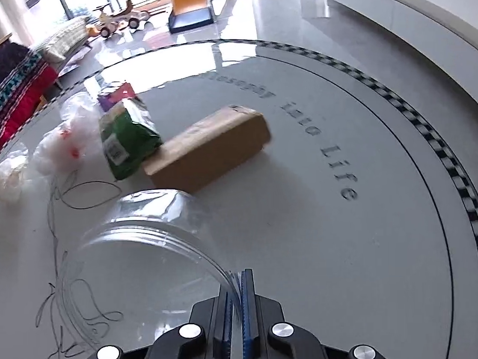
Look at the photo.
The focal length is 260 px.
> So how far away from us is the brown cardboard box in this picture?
0.197 m
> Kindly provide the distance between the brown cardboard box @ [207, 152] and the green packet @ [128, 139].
0.070 m
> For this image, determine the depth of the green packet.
0.201 m
